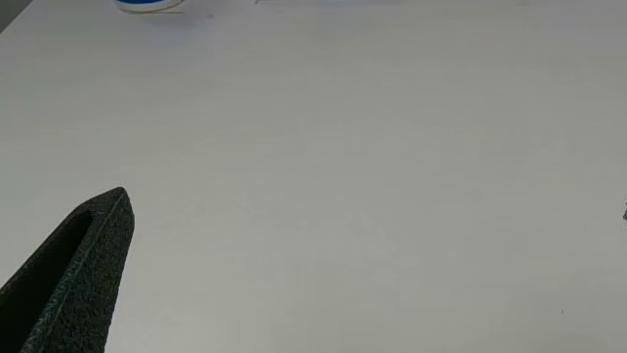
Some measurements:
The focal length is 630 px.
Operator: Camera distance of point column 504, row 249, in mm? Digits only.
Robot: 290
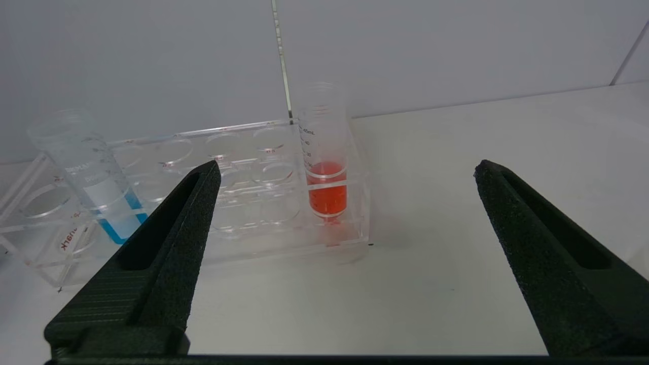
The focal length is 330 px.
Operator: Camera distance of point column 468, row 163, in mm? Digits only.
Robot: 337
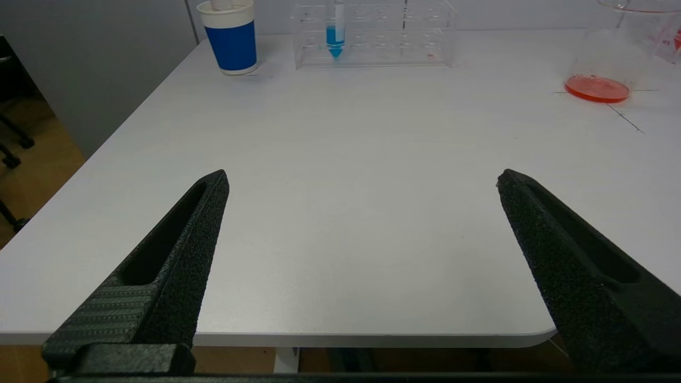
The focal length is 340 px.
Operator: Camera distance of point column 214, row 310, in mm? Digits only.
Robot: 228
